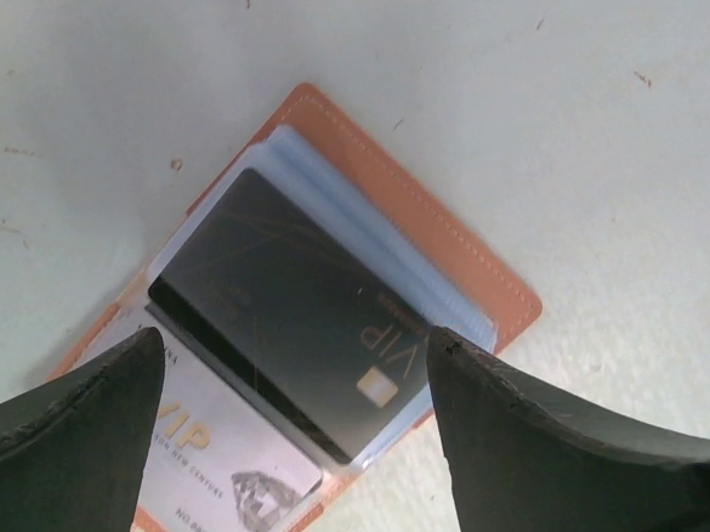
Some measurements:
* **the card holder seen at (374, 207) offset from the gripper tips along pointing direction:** 3.9 centimetres
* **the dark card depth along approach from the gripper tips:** 2.0 centimetres
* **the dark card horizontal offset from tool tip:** left: 1.0 centimetres
